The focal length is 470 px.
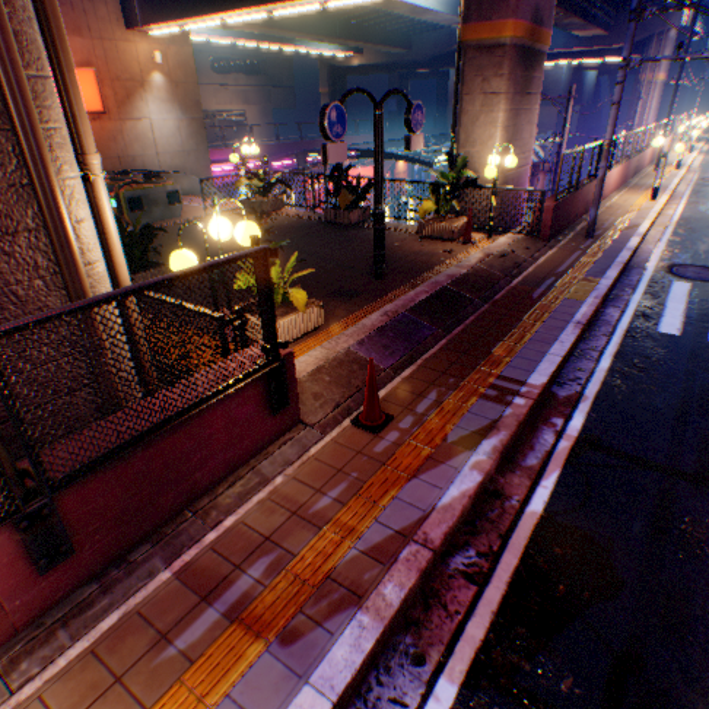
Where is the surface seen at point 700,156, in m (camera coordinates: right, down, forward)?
(24.92, -14.19, 32.97)

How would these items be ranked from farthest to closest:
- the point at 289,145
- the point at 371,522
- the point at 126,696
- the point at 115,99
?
the point at 289,145, the point at 115,99, the point at 371,522, the point at 126,696

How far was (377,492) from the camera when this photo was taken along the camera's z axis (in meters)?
4.55

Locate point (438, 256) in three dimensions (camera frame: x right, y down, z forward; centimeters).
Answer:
(200, -233, 1104)

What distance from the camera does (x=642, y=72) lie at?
113ft

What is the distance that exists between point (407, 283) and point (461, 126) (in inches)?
247

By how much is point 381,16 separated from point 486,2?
30089 mm

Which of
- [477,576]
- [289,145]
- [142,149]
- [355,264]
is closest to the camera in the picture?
[477,576]

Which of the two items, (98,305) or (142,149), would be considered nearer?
(98,305)

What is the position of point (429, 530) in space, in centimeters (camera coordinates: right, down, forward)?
(67, 156, 412)

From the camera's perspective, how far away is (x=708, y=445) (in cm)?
532

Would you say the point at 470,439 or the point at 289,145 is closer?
the point at 470,439

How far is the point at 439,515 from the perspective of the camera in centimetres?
426

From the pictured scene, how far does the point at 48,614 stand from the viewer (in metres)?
3.50

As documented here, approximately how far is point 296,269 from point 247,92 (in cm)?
5466

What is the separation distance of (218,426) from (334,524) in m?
1.42

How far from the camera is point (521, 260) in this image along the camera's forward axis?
10.9 m

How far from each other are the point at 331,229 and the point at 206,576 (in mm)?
11313

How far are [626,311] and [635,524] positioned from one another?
5688 mm

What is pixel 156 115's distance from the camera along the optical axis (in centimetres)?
2208

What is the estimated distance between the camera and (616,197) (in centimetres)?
1828

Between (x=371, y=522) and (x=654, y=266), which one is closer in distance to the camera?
(x=371, y=522)

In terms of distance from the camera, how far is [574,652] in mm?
3360
